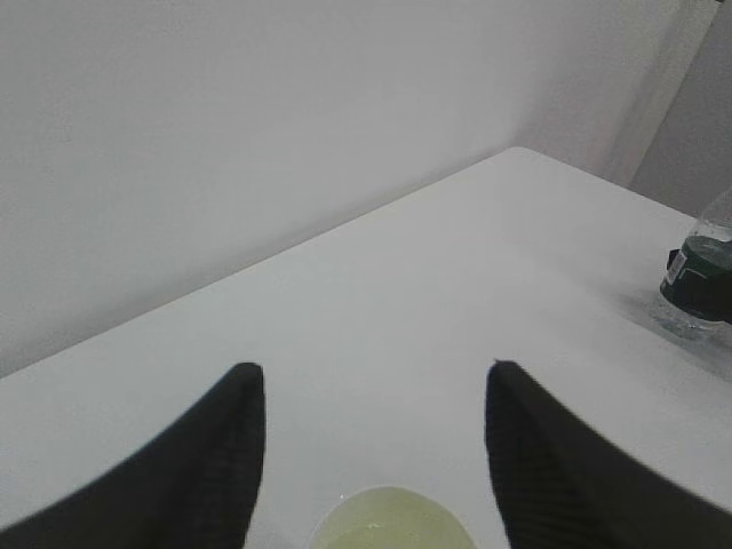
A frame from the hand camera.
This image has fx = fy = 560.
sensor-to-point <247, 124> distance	0.417 metres
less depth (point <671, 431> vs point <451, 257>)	point <671, 431>
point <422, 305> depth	0.481 metres
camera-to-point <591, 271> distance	0.591 metres
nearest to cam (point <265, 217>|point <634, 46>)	point <265, 217>
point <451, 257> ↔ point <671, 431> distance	0.237 metres
